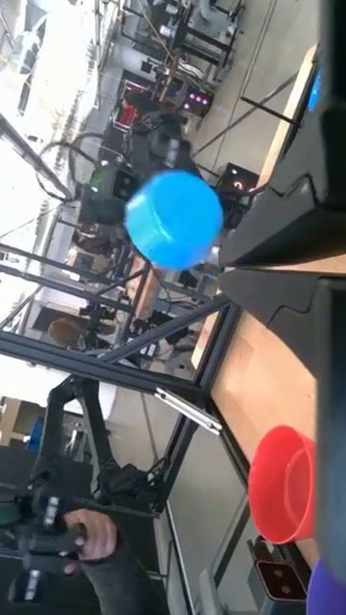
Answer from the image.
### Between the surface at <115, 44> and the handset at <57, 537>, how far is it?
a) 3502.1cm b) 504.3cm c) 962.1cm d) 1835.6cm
b)

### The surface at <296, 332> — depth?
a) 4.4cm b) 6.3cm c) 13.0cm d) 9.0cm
b)

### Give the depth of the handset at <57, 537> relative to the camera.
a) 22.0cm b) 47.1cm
b)

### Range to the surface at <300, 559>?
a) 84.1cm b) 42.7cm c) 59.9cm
b)

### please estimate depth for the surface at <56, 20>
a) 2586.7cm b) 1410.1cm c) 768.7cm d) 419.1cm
d)

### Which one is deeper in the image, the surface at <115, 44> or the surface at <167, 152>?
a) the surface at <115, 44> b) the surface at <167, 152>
a)

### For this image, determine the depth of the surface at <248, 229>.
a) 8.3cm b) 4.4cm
a)

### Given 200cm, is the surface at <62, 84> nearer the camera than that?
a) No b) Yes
a)

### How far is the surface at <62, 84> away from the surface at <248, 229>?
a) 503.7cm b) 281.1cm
a)

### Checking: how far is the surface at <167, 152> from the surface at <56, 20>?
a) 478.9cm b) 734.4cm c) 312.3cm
a)

